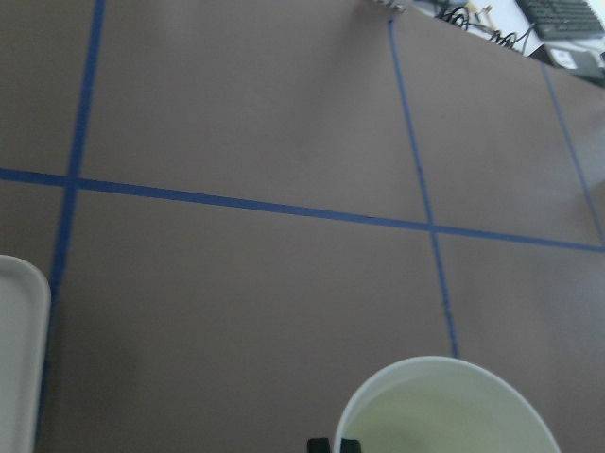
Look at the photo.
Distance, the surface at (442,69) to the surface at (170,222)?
It comes to 52.2 centimetres.
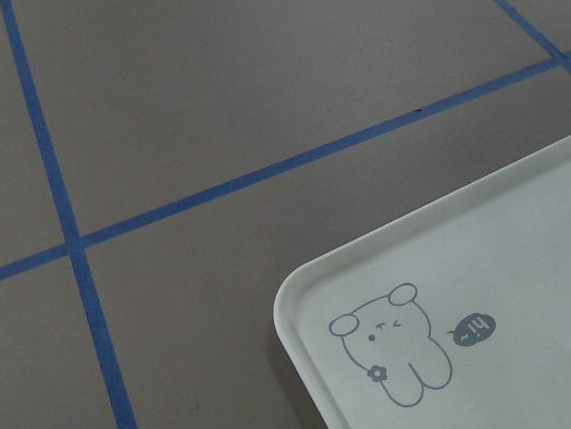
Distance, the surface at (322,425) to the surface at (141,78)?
It comes to 29.8 centimetres.
